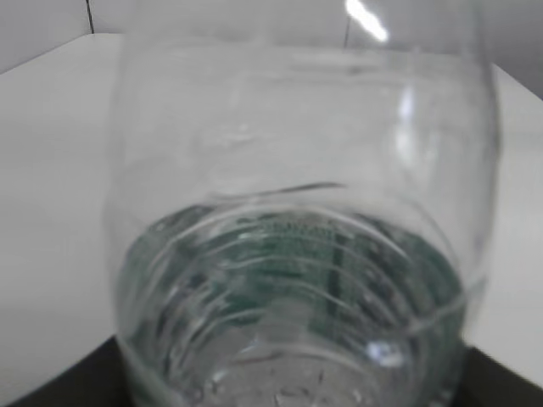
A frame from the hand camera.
> how far away is the surface at [152, 102] from the camera in this shot
(in inches)
15.4 inches
> What's the depth to the surface at [153, 219]? (in inches)
9.9 inches
> Tell me which of the surface at [19, 283] and the surface at [88, 148] is more distant from the lens.
the surface at [88, 148]
> Who's farther from the camera here, the surface at [89, 115] or the surface at [134, 191]?
the surface at [89, 115]
> depth of the surface at [127, 320]
(in inches)
7.5 inches
> What's the 3D distance the surface at [19, 283] to the surface at [153, 219]? (in inches)
2.9 inches
